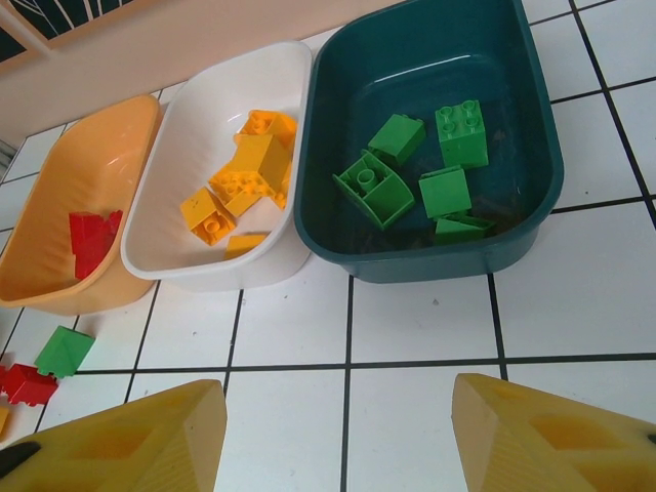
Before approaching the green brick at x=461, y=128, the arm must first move 0.09 m to the right and 0.02 m up.
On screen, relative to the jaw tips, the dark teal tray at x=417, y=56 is higher.
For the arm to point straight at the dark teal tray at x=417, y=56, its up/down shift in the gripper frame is 0.07 m up.
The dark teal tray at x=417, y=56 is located 0.36 m from the end effector's fingertips.
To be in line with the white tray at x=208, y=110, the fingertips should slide 0.13 m to the left.
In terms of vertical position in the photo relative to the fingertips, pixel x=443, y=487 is further down.
